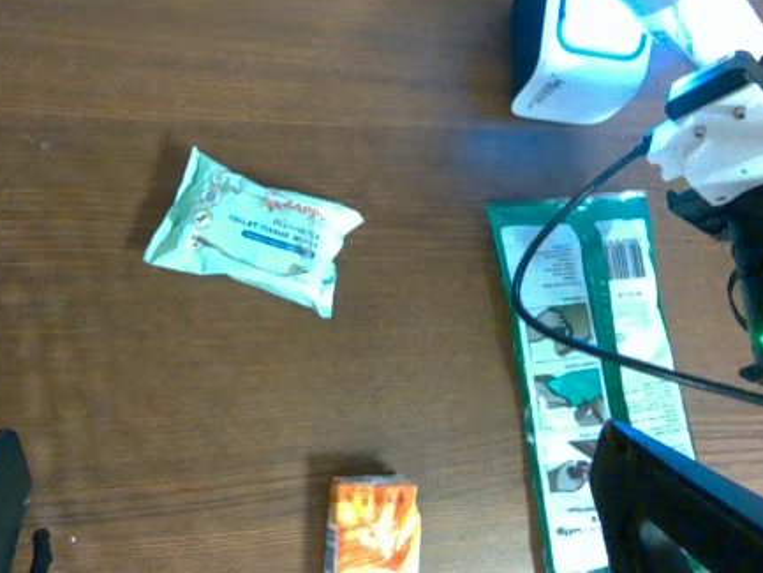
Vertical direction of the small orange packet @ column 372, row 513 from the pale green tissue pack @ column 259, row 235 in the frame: down
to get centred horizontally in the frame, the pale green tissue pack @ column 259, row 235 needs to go right.
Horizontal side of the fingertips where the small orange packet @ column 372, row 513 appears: right
